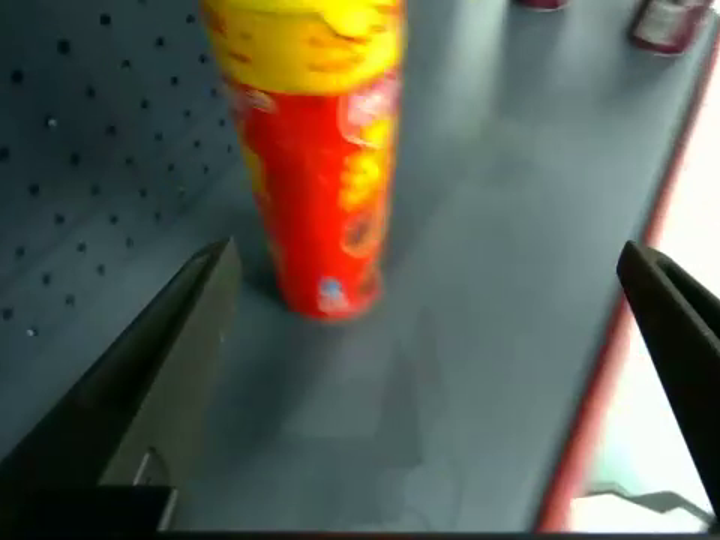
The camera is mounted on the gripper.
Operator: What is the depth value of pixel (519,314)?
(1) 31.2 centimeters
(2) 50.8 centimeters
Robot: 1
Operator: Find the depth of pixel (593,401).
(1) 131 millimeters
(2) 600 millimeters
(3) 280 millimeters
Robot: 3
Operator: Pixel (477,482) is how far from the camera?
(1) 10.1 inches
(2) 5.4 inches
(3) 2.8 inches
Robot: 1
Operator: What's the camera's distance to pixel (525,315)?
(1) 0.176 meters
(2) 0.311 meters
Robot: 2
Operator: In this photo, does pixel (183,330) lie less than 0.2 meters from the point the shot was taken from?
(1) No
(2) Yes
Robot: 2
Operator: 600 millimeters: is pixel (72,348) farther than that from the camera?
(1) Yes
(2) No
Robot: 2
